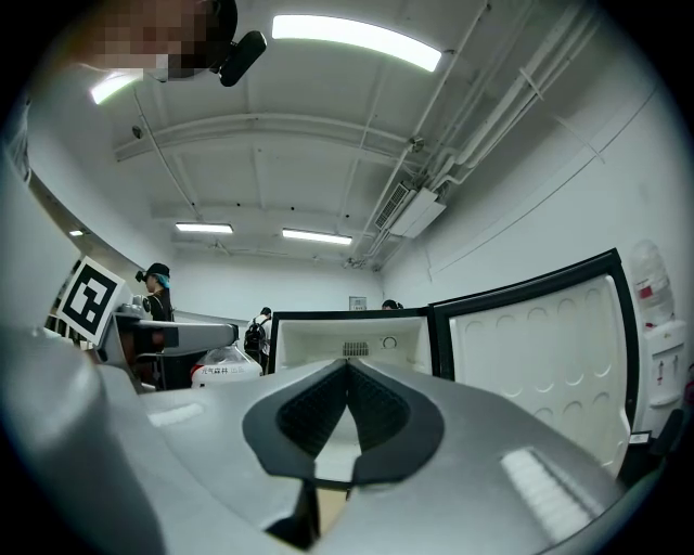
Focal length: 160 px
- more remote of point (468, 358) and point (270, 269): point (270, 269)
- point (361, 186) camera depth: 2.58 m
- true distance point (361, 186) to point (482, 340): 2.85 m
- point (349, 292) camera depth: 4.24 m
